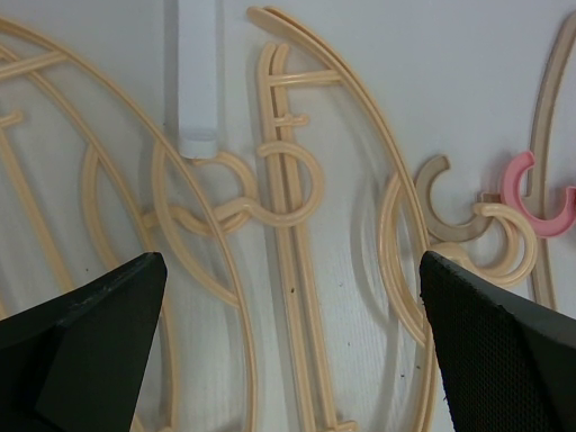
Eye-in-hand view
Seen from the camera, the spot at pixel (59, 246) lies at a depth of 0.306m.
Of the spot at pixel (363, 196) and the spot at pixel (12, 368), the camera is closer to the spot at pixel (12, 368).
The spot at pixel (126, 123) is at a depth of 0.324m.
